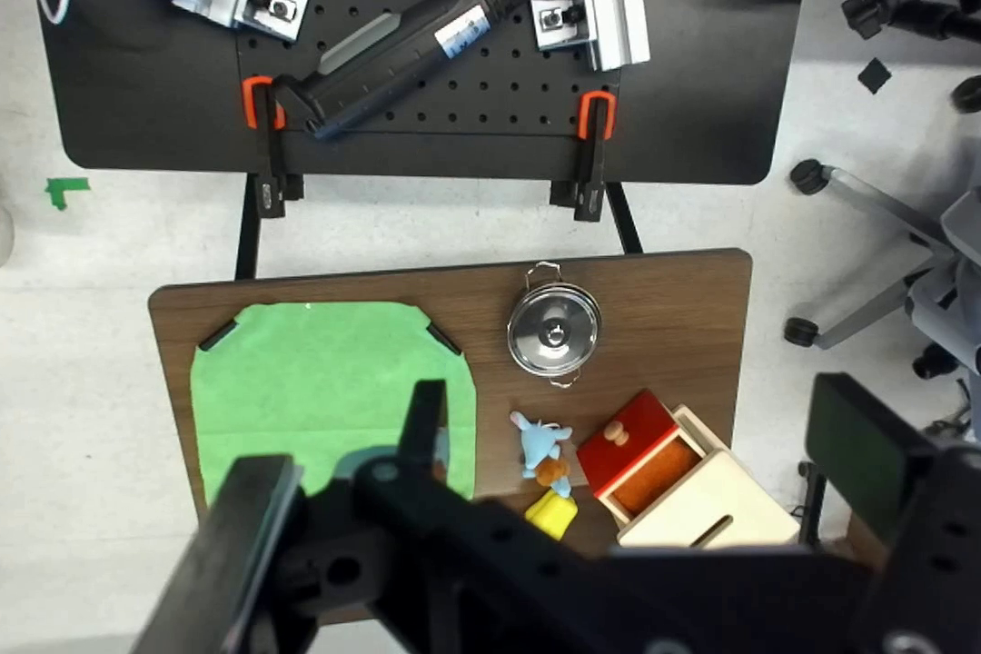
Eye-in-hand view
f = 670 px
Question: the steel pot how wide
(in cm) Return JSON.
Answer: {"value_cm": 9.3}

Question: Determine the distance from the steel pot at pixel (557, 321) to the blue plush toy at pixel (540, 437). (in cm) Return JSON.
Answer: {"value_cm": 13.6}

